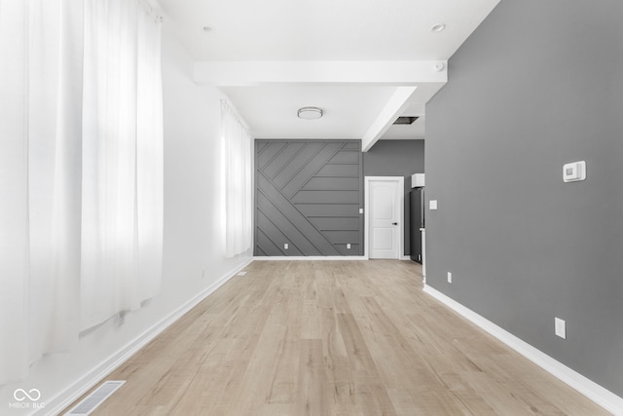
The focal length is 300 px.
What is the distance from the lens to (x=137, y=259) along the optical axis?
2.09 m

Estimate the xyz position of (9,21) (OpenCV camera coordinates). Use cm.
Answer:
(-121, -74, 118)

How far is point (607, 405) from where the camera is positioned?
1.55 meters

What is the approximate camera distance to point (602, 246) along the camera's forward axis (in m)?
1.63

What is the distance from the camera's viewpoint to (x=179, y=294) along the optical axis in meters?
3.03

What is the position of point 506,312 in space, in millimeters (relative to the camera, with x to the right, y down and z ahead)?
(1592, 850, 2410)

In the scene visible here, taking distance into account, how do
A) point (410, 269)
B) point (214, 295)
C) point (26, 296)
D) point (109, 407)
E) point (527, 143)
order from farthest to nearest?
point (410, 269) > point (214, 295) > point (527, 143) > point (109, 407) > point (26, 296)

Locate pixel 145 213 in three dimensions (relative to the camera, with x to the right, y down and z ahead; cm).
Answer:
(-125, 4, 223)

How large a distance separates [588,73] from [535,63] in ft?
1.59

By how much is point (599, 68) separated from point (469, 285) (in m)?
2.05

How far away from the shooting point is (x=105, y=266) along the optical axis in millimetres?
1784

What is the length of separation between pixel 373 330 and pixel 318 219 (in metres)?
4.66

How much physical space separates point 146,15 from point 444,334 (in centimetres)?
355

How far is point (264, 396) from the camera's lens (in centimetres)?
164

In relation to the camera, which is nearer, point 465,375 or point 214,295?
point 465,375

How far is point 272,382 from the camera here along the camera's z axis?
177cm

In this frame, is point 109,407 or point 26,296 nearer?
point 26,296

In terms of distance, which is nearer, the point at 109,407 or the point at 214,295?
the point at 109,407

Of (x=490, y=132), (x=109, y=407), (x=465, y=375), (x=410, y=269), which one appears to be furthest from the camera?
(x=410, y=269)

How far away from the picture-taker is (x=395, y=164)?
289 inches

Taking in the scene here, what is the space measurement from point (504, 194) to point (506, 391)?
148 centimetres

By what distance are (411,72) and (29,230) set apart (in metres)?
3.68

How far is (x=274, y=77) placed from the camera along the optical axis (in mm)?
3496
